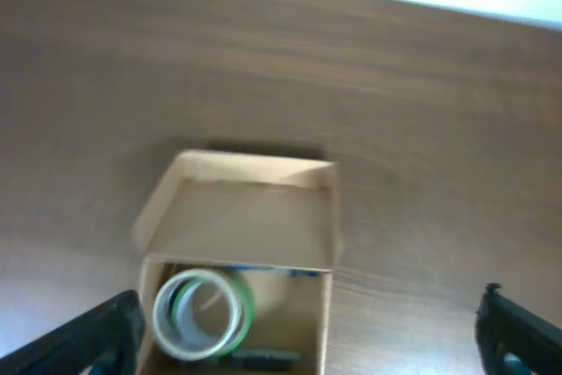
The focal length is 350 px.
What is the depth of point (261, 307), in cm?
44.1
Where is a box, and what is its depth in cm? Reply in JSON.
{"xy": [242, 208], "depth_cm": 40.5}
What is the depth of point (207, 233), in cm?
37.3
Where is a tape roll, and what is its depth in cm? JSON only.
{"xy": [193, 344], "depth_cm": 38.2}
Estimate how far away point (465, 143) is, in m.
0.48
